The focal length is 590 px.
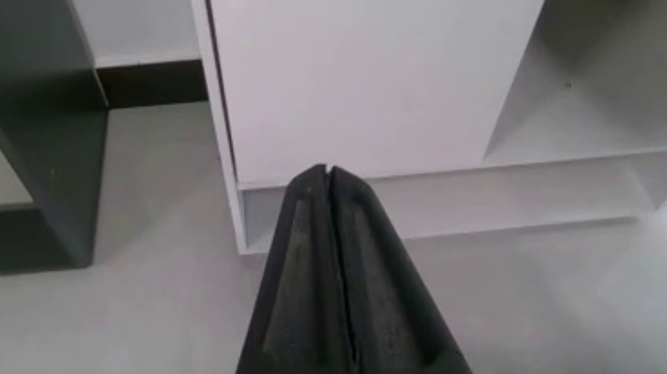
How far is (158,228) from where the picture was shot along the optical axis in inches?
26.55

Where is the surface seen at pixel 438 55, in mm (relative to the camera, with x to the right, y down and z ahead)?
(80, -102, 470)

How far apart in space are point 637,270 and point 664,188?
0.310 ft

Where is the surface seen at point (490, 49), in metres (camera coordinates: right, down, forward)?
(0.120, -0.106, 0.474)

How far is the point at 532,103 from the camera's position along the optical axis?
2.053 ft

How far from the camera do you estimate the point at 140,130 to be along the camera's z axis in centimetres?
75.7

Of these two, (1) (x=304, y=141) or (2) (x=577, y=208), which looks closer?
(1) (x=304, y=141)

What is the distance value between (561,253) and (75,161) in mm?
553

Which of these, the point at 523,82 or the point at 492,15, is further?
the point at 523,82

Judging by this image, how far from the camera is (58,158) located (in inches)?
22.77

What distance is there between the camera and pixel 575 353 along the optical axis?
0.621 m

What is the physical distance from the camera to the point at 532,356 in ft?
2.020

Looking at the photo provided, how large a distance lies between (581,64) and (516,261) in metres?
0.223

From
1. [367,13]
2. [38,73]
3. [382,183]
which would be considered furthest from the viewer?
[382,183]

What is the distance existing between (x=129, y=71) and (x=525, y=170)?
49.8 cm

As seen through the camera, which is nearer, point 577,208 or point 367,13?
point 367,13

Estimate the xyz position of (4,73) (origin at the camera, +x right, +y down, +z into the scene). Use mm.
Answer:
(-277, -96, 477)

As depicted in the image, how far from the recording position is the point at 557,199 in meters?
0.698

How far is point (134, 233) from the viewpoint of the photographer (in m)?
0.669

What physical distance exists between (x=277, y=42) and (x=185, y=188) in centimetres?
32.5

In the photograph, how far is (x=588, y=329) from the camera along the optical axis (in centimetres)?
63.7

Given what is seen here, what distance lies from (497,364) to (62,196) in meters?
0.475

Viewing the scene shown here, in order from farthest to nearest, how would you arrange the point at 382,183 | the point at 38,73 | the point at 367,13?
the point at 382,183, the point at 38,73, the point at 367,13
